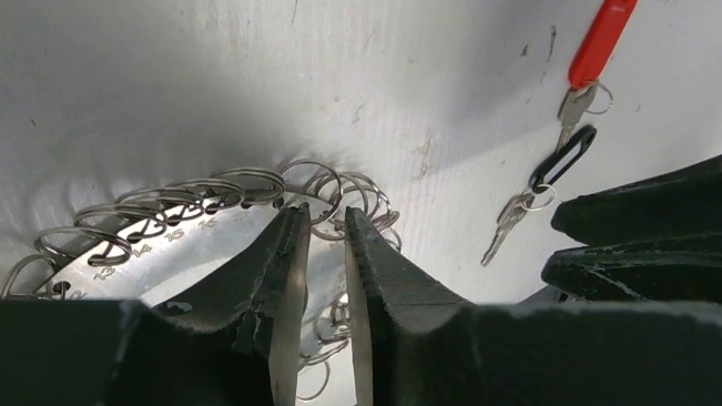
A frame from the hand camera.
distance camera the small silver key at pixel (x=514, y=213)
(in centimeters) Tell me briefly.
Looks like 24.2 centimetres.

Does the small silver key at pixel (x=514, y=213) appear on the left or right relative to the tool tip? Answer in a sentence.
I'd say right.

